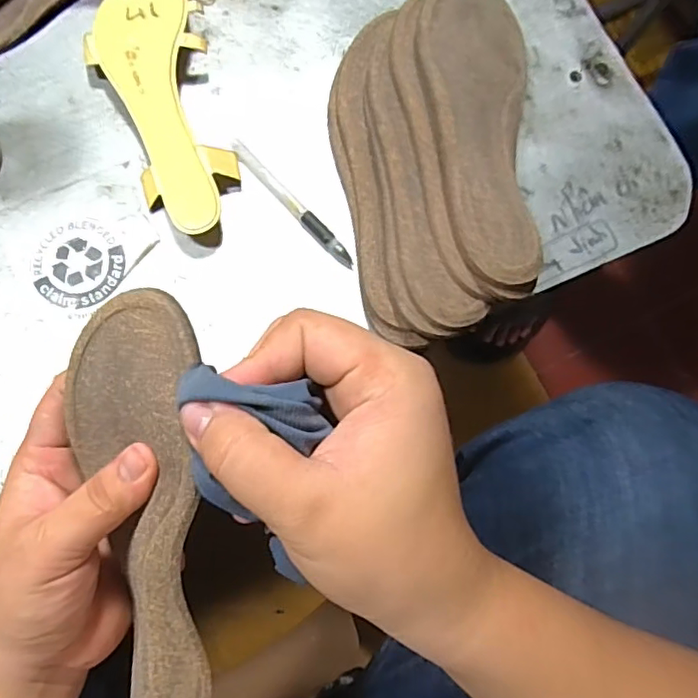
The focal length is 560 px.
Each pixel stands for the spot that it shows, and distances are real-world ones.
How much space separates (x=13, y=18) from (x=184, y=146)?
0.181 m

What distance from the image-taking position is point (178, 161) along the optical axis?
1.369 ft

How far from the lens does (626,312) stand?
0.970m

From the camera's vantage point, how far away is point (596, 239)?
0.456 meters

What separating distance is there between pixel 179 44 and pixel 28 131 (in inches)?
5.35

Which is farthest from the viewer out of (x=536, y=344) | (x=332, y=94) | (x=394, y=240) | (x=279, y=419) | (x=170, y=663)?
(x=536, y=344)

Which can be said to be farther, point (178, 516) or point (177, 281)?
point (177, 281)

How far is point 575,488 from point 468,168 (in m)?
0.219

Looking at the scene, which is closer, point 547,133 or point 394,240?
point 394,240

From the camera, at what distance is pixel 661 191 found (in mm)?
472

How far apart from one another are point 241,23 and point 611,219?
12.91 inches

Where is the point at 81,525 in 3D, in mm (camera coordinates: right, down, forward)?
(-119, 78, 227)

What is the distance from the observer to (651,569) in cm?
31.7

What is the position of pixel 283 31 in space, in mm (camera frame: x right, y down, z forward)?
(-57, -253, 476)

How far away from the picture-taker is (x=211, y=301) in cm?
41.4

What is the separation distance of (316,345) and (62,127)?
0.350 metres

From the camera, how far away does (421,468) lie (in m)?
0.207

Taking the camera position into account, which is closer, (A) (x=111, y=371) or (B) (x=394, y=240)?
(A) (x=111, y=371)

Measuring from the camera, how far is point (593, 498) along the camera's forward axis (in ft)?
1.108

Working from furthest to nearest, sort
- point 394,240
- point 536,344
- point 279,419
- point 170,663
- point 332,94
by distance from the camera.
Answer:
1. point 536,344
2. point 332,94
3. point 394,240
4. point 170,663
5. point 279,419

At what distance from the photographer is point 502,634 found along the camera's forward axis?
217 millimetres

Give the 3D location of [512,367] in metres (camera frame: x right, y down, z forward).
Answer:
(0.241, 0.033, 0.896)

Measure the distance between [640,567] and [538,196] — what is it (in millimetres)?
272
